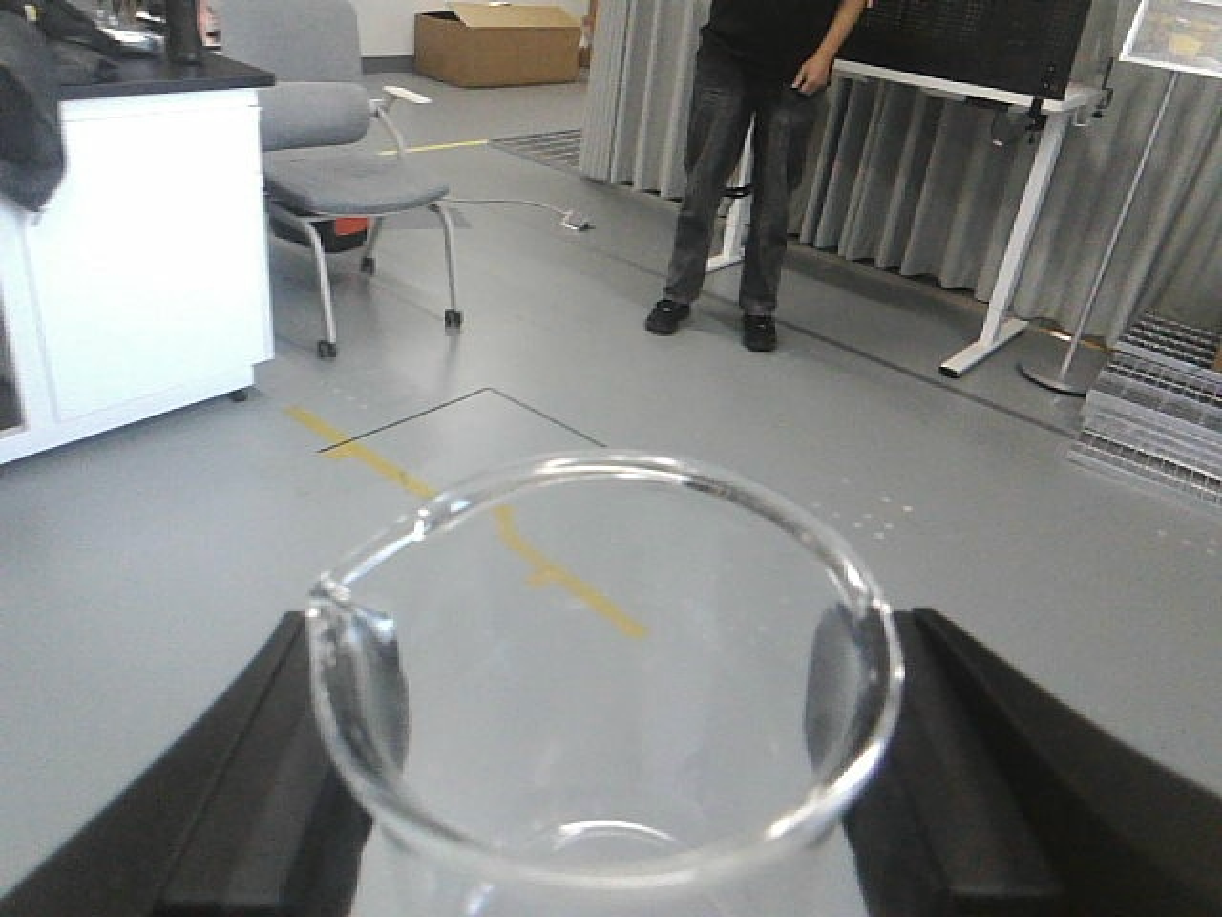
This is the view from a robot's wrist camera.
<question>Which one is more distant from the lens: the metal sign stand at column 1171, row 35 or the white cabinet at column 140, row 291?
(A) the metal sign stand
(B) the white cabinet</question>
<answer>A</answer>
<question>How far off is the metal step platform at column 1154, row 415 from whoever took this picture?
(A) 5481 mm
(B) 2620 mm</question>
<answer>B</answer>
